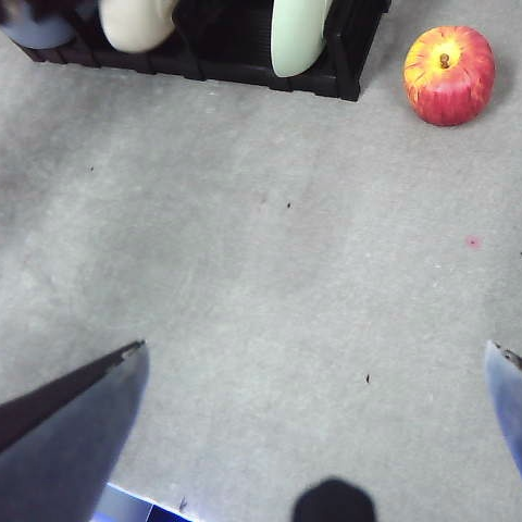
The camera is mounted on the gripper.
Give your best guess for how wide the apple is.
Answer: about 68 mm
